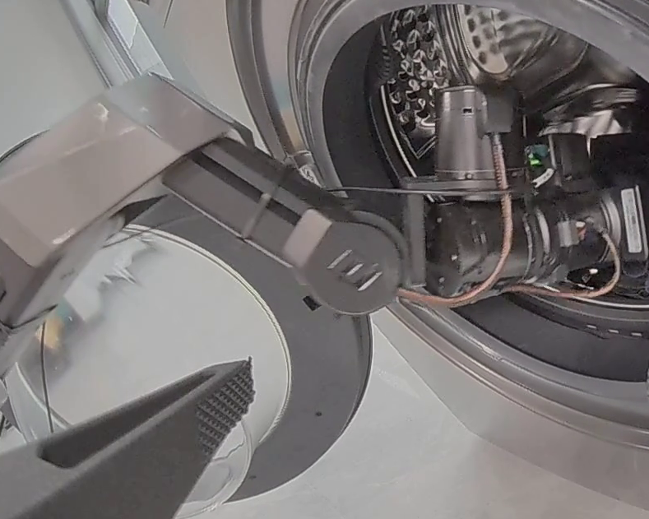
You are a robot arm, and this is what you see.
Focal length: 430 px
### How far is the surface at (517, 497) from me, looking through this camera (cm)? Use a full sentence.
The surface at (517, 497) is at a depth of 54.4 cm.

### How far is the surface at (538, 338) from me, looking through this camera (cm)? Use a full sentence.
The surface at (538, 338) is at a depth of 33.4 cm.

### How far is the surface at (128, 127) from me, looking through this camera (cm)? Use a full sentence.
The surface at (128, 127) is at a depth of 22.2 cm.

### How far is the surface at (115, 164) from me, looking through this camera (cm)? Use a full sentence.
The surface at (115, 164) is at a depth of 22.4 cm.

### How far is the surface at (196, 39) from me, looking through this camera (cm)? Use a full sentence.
The surface at (196, 39) is at a depth of 34.5 cm.

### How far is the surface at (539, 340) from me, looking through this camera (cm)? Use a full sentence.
The surface at (539, 340) is at a depth of 33.1 cm.

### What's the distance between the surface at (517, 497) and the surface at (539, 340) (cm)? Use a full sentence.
The direct distance between the surface at (517, 497) and the surface at (539, 340) works out to 35.4 cm.

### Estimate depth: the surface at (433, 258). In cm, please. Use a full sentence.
In camera coordinates, the surface at (433, 258) has a depth of 24.9 cm.

